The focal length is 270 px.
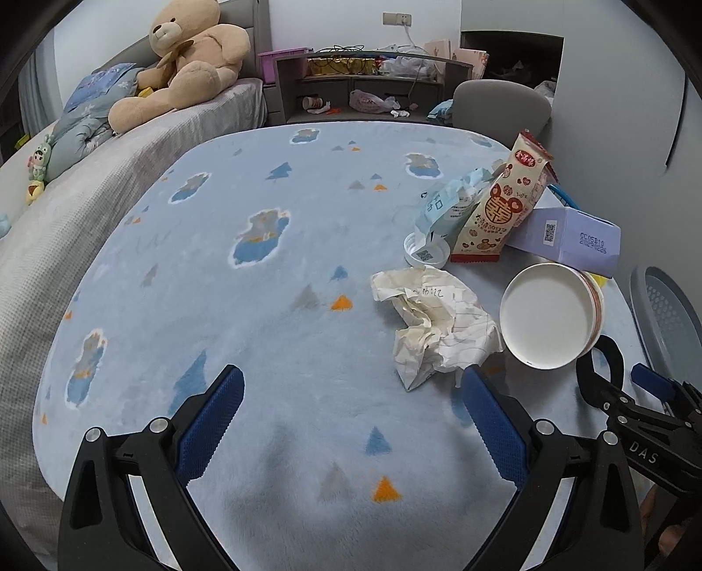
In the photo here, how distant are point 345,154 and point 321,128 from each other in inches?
6.22

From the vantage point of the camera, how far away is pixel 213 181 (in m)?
0.332

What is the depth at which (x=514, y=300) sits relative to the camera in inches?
4.81

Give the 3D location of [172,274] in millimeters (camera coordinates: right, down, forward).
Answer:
(-175, -25, 220)

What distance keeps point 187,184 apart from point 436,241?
14.84 inches

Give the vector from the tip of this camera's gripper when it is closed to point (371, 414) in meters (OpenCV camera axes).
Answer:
(0.012, 0.032, 0.018)

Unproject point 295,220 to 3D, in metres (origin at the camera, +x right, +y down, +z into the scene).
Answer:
(-0.057, -0.080, 0.259)

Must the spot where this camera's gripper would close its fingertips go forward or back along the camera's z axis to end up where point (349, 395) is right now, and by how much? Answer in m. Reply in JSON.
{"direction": "forward", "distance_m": 0.025}

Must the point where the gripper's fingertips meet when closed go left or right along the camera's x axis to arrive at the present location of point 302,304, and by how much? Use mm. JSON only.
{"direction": "left", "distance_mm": 37}

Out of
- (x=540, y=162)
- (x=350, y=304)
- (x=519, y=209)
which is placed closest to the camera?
(x=540, y=162)

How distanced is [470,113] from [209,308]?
848mm

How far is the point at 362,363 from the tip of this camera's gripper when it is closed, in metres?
0.039

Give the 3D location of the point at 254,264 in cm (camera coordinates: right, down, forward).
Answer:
(-8.5, -3.1, 22.3)

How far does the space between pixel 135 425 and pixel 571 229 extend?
0.299 m

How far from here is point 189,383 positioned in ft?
0.514

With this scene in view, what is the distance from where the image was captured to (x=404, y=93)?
3.522 ft

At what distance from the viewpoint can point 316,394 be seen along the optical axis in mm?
156

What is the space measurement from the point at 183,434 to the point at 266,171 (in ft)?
1.164

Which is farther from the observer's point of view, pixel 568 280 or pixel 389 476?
pixel 389 476

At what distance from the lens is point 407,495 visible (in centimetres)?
11.8

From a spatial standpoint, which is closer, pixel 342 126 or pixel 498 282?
pixel 498 282

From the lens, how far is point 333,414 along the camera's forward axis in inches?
5.84

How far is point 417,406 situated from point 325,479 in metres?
0.069

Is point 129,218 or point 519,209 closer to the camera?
point 519,209

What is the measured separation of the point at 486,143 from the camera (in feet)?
1.405

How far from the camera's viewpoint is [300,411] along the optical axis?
0.149 metres

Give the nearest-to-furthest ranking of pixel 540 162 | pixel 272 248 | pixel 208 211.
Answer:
pixel 540 162 < pixel 272 248 < pixel 208 211
